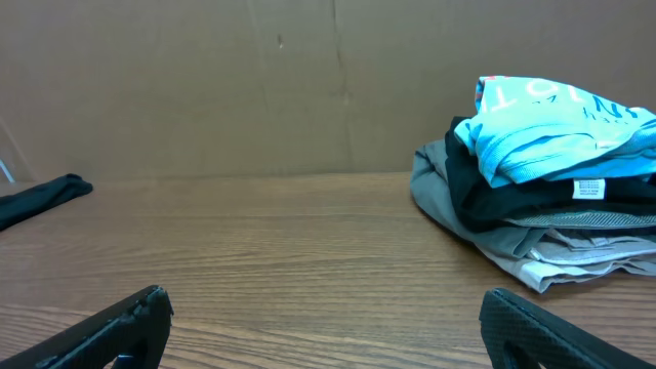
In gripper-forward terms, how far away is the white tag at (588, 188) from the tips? 20.0 cm along the approach axis.
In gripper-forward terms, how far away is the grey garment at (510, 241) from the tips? 20.3 cm along the approach axis.
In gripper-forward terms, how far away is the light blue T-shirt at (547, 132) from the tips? 24.2 cm along the approach axis.
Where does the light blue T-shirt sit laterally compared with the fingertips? Maybe 21.5 cm to the right.
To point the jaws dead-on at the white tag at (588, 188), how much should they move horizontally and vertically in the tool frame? Aligning the claw with the white tag at (588, 188) in the end effector's frame takes 23.8 cm to the right and 5.7 cm down.
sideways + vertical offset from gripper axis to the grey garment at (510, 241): You'd move 18.2 cm to the right and 11.6 cm down.
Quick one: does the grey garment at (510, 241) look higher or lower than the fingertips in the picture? In the picture, the grey garment at (510, 241) appears higher than the fingertips.
